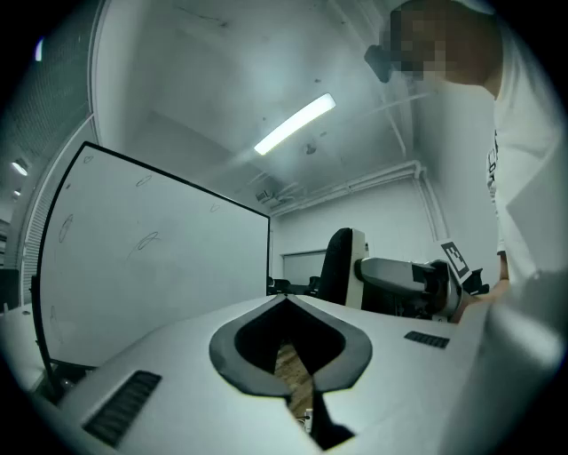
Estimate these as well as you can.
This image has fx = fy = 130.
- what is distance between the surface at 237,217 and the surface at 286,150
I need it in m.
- 2.07 m.
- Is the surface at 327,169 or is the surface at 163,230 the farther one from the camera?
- The surface at 327,169.
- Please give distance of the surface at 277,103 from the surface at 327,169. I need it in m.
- 1.53 m.
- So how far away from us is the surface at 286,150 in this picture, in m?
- 2.32 m.
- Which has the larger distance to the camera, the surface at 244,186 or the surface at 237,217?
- The surface at 244,186.
